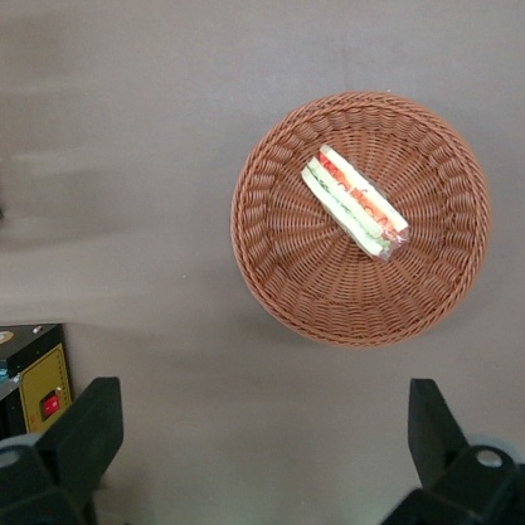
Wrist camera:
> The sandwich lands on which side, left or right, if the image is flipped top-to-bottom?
right
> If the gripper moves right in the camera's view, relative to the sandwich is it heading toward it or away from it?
toward it
